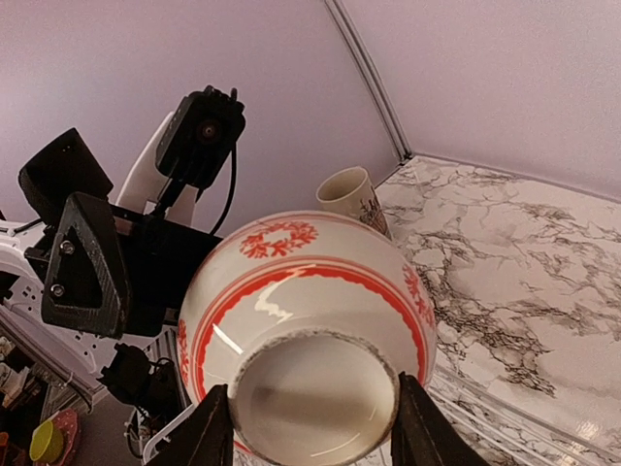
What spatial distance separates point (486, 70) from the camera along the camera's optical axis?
1.538 feet

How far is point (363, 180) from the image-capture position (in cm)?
53.3

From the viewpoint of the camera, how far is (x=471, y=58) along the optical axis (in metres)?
0.480

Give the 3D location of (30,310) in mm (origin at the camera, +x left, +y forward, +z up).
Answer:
(382, 353, -111)

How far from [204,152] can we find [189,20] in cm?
54.4

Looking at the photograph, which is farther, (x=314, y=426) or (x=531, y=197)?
(x=531, y=197)

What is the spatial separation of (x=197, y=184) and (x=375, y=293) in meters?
0.124

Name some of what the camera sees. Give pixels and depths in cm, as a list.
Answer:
- patterned tall cup (351, 194): 49.9 cm

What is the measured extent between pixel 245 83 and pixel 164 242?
55.4 centimetres

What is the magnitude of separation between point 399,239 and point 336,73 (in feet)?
1.356

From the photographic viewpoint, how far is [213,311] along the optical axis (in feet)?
0.336

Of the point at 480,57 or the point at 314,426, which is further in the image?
the point at 480,57

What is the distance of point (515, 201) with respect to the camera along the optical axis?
0.489 metres

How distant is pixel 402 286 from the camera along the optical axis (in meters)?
0.109

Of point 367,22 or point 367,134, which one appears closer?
point 367,22

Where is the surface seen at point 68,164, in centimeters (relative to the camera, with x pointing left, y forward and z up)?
(16.4, 19.2, 4.6)

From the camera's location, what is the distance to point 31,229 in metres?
0.278

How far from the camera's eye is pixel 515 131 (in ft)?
1.637
